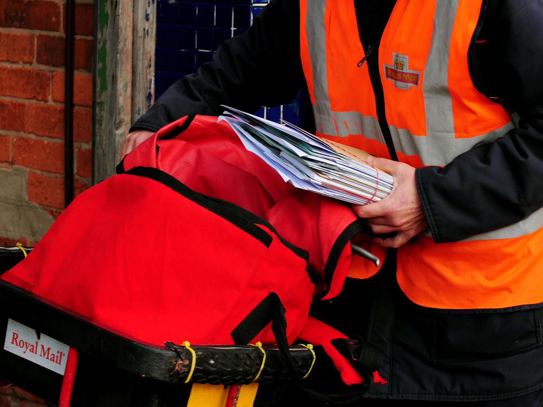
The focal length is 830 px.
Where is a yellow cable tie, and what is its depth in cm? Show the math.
Position in the image: (194, 360)
Opposite edges: (187, 340), (190, 380)
Size in pixels = sqrt((190 - 187)^2 + (380 - 340)^2) = 40 px
Physical size: about 5.3 cm
Depth = focal length * physical size / size in pixels = 830 * 5.3 / 40 = 110.0 cm
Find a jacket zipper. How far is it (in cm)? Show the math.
Position in the image: (378, 93)
Opposite edges: (359, 34), (394, 160)
Size in pixels = sqrt((394 - 359)^2 + (160 - 34)^2) = 131 px
Physical size: about 21.5 cm
Depth = focal length * physical size / size in pixels = 830 * 21.5 / 131 = 136.2 cm
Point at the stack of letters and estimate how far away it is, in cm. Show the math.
Position in the image: (311, 160)
Opposite edges: (220, 117), (386, 194)
Size in pixels = sqrt((386 - 220)^2 + (194 - 117)^2) = 183 px
Physical size: about 27.2 cm
Depth = focal length * physical size / size in pixels = 830 * 27.2 / 183 = 123.4 cm
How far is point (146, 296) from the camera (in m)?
1.134
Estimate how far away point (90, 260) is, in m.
1.175
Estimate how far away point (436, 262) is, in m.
1.325
